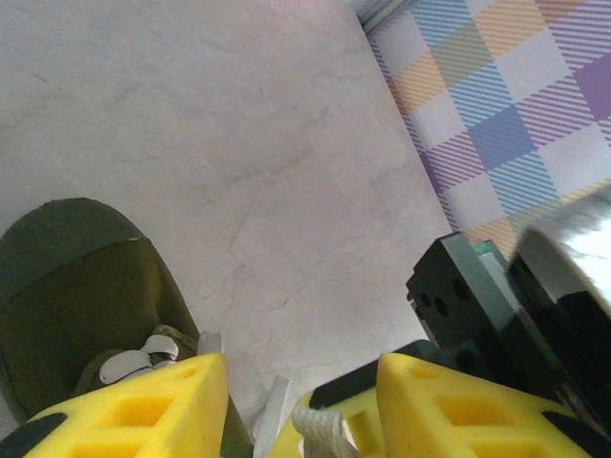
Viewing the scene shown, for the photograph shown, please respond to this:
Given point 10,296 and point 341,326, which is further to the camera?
point 341,326

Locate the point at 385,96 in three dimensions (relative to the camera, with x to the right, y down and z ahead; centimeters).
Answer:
(14.7, -24.2, 69.9)

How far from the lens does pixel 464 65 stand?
70.6 centimetres

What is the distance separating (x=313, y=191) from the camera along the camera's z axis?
1.448ft

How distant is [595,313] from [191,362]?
79mm

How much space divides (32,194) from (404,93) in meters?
0.72

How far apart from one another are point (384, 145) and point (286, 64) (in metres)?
0.21

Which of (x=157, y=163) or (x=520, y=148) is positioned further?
(x=520, y=148)

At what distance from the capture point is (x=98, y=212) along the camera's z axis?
221 millimetres

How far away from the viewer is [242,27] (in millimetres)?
458

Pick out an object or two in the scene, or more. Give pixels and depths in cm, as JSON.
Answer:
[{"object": "pale marbled table", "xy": [238, 122], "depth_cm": 39.3}]

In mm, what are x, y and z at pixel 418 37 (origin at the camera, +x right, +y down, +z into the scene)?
(224, -378, 752)

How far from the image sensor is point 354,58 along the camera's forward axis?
664mm

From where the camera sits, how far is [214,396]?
0.08 meters

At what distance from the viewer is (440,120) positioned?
749 mm

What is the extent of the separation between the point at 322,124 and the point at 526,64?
0.40 metres

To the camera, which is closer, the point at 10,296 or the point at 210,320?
the point at 10,296

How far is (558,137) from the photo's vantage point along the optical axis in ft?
2.06
